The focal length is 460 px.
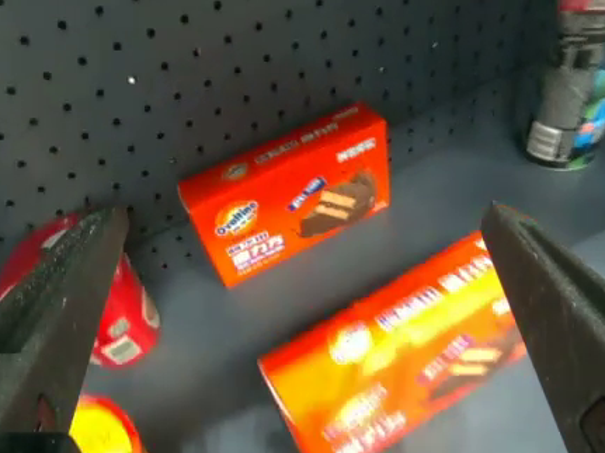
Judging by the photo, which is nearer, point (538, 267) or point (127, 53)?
point (538, 267)

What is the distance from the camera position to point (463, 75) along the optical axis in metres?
0.448

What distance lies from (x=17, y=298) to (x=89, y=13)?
25.8cm

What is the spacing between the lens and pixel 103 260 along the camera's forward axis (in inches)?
4.04

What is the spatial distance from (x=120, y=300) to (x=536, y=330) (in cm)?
29.0

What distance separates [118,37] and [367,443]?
0.301 metres

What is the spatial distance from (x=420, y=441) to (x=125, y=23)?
32.9cm

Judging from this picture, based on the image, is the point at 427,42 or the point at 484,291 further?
the point at 427,42

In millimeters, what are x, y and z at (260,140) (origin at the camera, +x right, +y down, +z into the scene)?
(-37, -73, 395)

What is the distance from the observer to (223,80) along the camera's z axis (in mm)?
349

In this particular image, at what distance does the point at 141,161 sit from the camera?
1.174 ft

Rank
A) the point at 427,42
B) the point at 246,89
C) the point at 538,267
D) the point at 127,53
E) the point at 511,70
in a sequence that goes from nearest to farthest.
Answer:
1. the point at 538,267
2. the point at 127,53
3. the point at 246,89
4. the point at 427,42
5. the point at 511,70

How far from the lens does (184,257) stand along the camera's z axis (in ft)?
1.417

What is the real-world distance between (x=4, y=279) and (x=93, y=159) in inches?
4.26

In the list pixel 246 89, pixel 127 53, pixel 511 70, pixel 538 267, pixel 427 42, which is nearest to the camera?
pixel 538 267

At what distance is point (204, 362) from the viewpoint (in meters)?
0.365

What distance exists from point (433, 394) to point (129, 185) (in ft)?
0.886

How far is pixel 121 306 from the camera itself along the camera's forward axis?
32.8 centimetres

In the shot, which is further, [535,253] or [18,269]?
[18,269]

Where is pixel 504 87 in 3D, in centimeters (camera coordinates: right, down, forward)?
(19.9, -13.8, 47.9)

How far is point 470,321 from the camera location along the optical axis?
254mm

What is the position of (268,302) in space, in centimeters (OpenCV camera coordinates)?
(-3.0, 6.5, 39.6)

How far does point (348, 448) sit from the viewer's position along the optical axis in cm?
26.7
